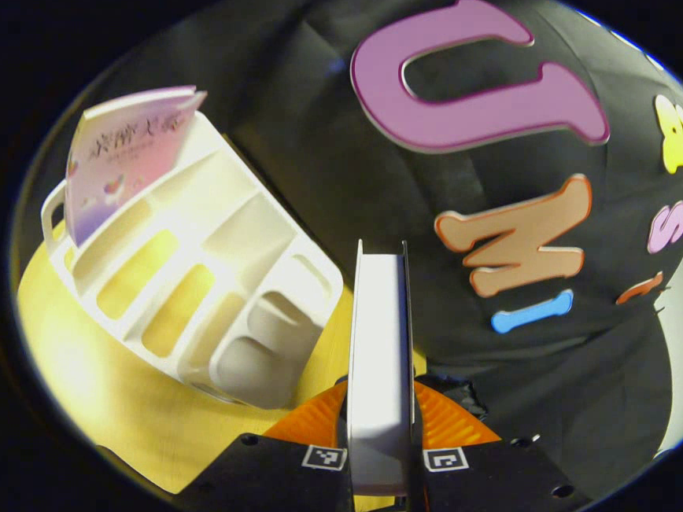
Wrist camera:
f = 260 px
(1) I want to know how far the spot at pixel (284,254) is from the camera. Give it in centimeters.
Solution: 32.1
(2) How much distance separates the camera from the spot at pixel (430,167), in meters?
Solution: 0.354
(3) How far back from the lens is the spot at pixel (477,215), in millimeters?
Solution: 388
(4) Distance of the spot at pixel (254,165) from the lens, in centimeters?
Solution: 45.8
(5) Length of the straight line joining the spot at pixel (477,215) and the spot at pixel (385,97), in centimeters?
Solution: 27.1
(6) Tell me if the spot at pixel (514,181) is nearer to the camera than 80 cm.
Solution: yes
